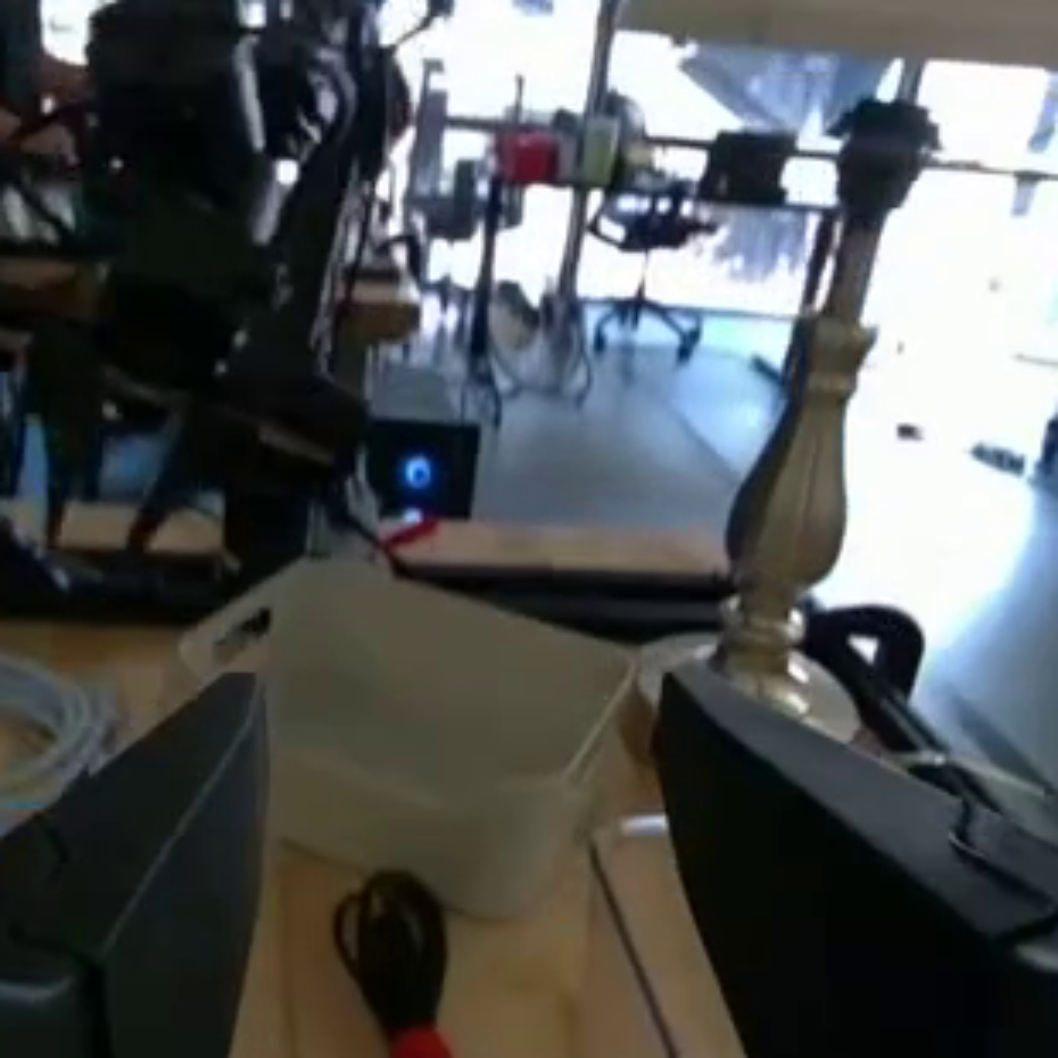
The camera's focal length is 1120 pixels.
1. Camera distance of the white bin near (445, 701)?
0.598 m
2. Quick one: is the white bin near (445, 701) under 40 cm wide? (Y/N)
Y
